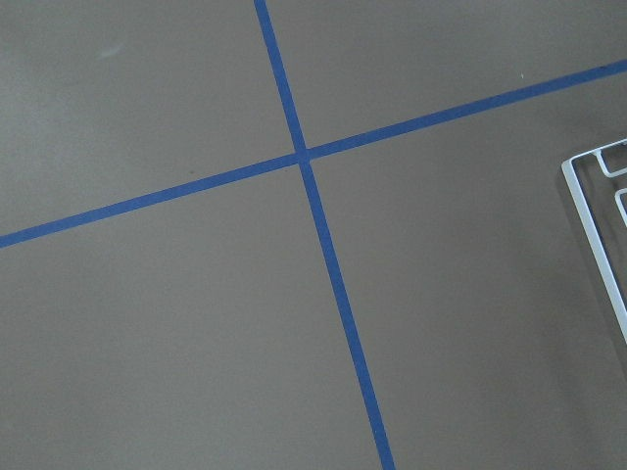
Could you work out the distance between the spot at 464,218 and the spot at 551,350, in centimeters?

12.7 centimeters

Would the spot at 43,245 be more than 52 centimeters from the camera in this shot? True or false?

false

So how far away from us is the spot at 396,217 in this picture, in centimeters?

38.7 centimeters

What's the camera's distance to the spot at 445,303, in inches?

14.9 inches

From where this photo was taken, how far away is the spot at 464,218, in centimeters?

38.3 centimeters

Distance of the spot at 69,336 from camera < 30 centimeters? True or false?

false

